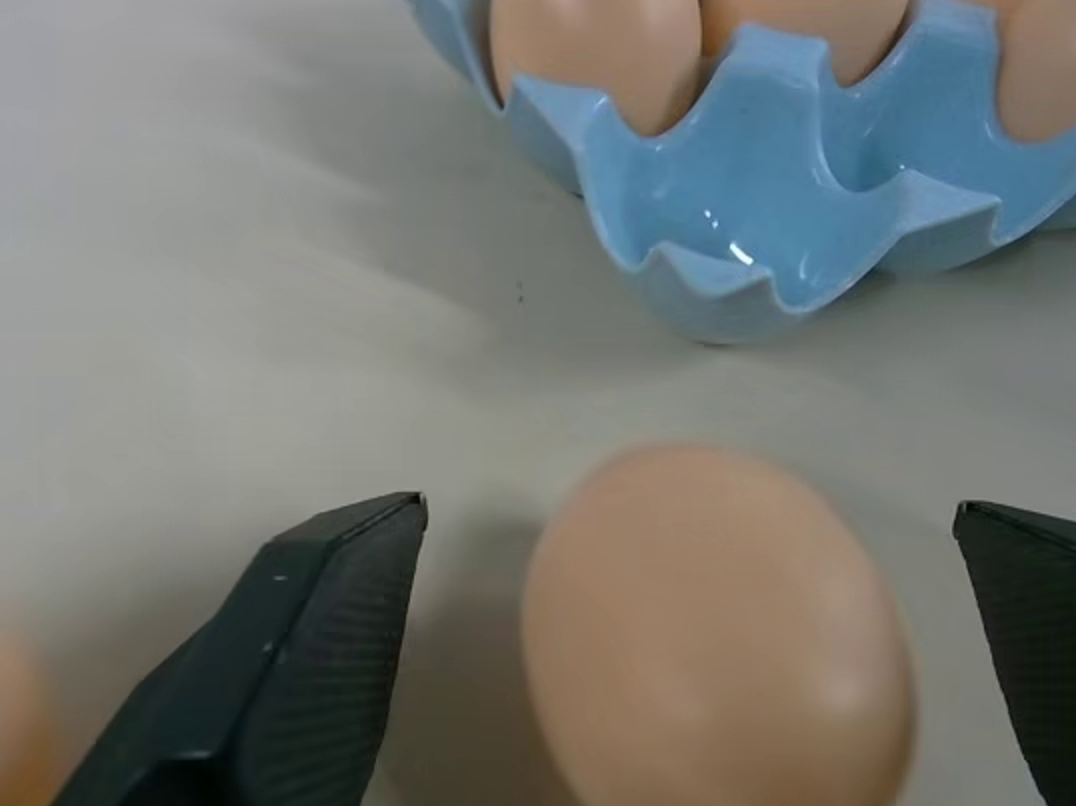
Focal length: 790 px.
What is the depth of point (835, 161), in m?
0.153
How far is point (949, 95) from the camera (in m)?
0.157
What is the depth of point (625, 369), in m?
0.137
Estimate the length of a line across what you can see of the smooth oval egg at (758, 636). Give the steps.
Actual size ≈ 3.8 cm
Edges: (563, 776), (869, 558)
Size in the image = √((869 - 563)² + (776 - 558)²) = 376 px
